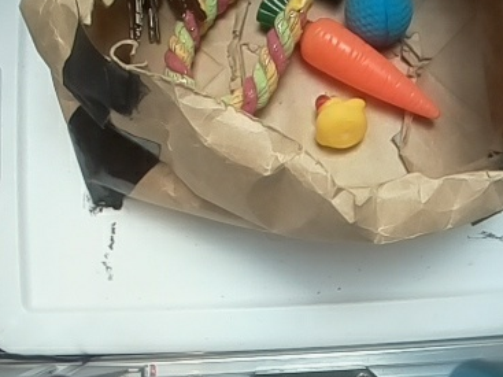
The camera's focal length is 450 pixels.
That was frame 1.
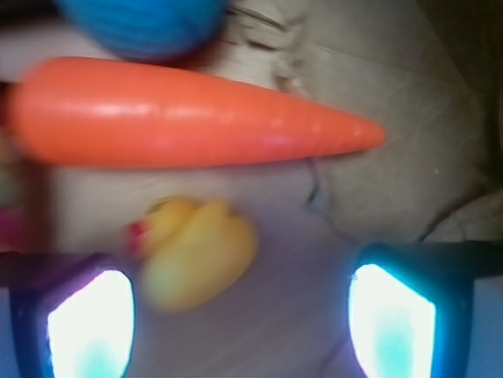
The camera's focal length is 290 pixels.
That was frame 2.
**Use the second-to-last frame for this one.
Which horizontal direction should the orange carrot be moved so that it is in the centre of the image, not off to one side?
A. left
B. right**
A

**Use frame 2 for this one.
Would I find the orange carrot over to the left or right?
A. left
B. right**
A

